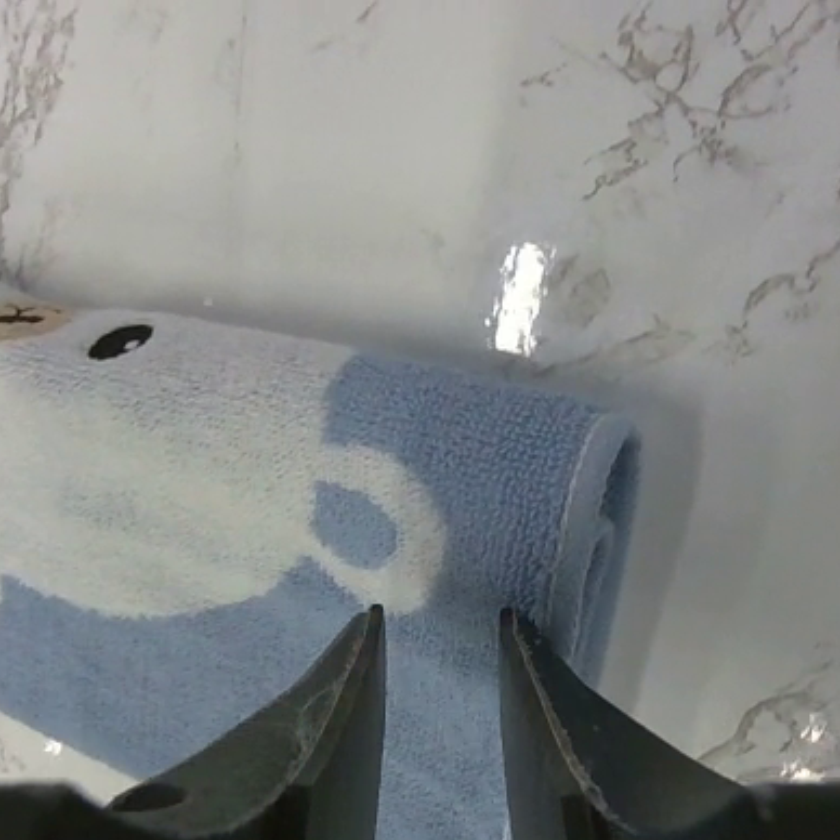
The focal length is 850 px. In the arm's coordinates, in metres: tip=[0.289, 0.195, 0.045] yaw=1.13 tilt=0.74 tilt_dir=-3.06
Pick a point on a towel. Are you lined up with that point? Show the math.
Towel: at (105, 518)
Going straight down, the gripper lands at: (462, 619)
Error right in the image ≈ -0.091 m
Error up in the image ≈ 0.010 m
Image right, in the arm's axes = (cos(yaw), sin(yaw)) = (cos(1.13), sin(1.13)) = (0.427, 0.904)
Image up, in the arm's axes = (-sin(yaw), cos(yaw)) = (-0.904, 0.427)
Move = error right × image right + error up × image up = -0.091 × (0.427, 0.904) + 0.010 × (-0.904, 0.427) = (-0.048, -0.078) m
New position = tip + move = (0.289, 0.195) + (-0.048, -0.078) = (0.241, 0.117) m
Distance to move = √((-0.048)² + (-0.078)²) = 0.092 m
Lined up (within 0.02 m)? 0.092 ≥ 0.02, so no
